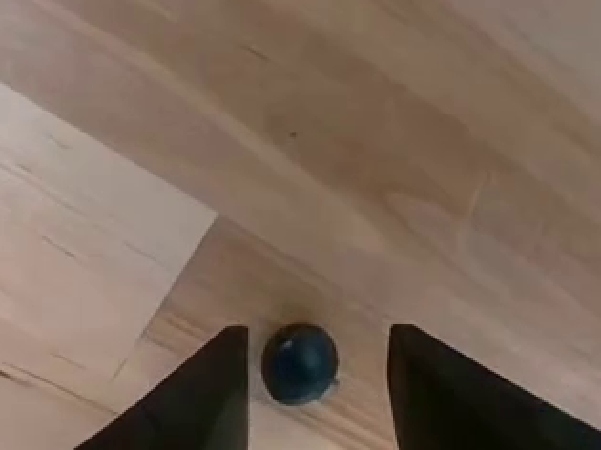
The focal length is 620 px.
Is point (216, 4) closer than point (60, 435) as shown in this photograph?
Yes

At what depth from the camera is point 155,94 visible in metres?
0.11

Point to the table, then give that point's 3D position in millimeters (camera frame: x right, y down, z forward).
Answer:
(561, 128), at (45, -17, 110)

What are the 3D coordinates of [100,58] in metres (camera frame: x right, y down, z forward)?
(-0.034, -0.028, 0.104)

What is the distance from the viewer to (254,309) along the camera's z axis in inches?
4.85

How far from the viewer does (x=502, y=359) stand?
128 mm

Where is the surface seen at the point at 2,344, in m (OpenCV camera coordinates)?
(-0.063, 0.025, 0.126)

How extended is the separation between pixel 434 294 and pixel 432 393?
42mm

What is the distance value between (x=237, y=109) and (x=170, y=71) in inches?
0.51

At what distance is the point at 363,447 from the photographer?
0.14m

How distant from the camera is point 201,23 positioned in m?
0.10

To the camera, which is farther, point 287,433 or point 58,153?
point 287,433

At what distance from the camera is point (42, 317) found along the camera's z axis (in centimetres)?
12.4

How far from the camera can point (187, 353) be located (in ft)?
0.42

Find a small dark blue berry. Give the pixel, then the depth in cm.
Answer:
(300,363), 11.8 cm

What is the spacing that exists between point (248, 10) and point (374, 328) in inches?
2.57

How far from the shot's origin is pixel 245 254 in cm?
11.9

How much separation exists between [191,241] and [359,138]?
37 millimetres
